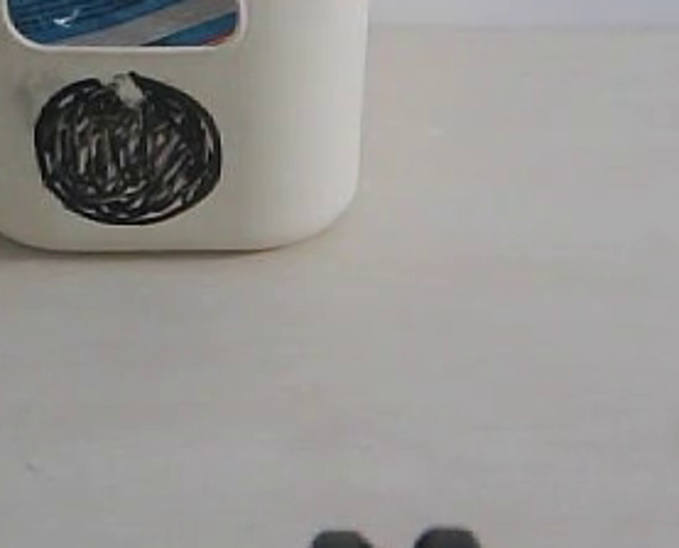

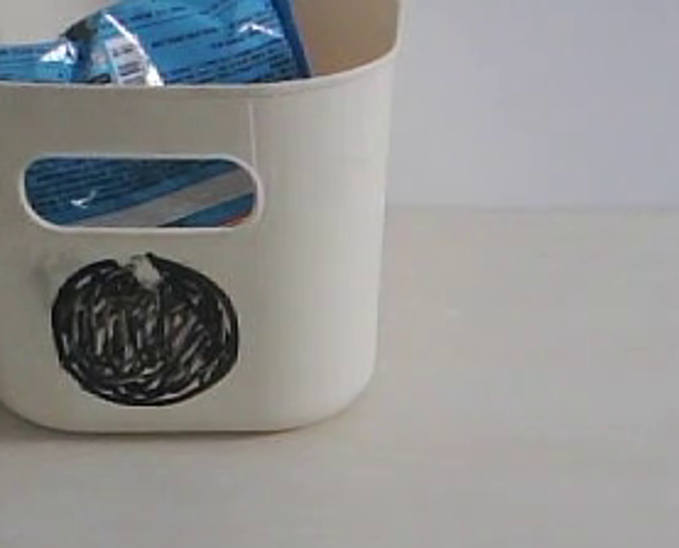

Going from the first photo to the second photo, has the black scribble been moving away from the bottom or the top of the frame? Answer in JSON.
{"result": "the top"}

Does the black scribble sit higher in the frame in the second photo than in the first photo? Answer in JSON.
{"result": "no"}

